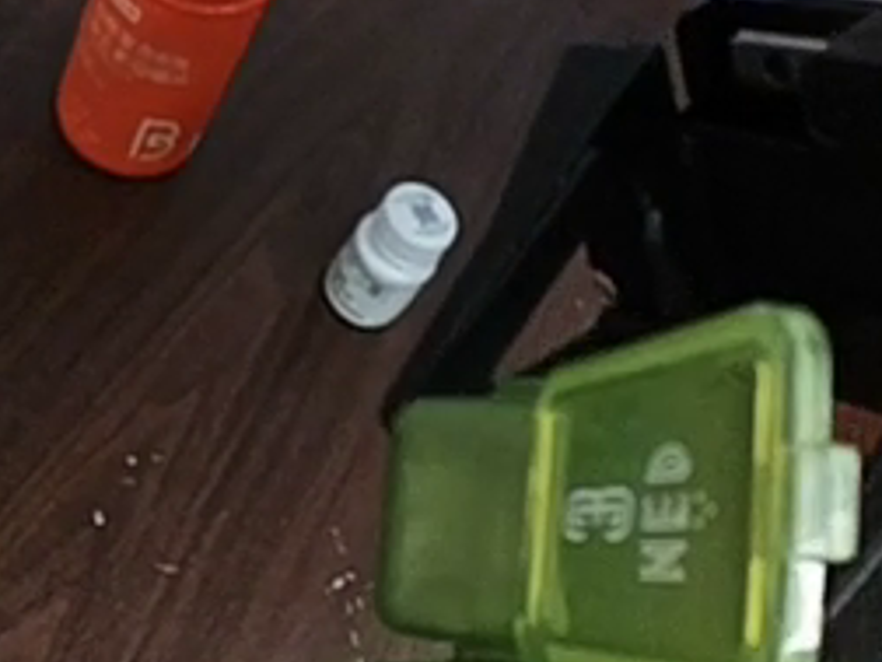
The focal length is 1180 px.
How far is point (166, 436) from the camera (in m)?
0.35
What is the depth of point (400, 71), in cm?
49.4
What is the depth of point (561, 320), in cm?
44.8
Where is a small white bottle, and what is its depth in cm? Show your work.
Pixel: (397, 243)
Endpoints: (355, 228), (425, 281)
Apparent size = sqrt((425 - 355)^2 + (281 - 228)^2) = 88 px
Real size ≈ 2.9 cm
Depth = focal length * real size / apparent size = 1180 * 2.9 / 88 = 38.9 cm
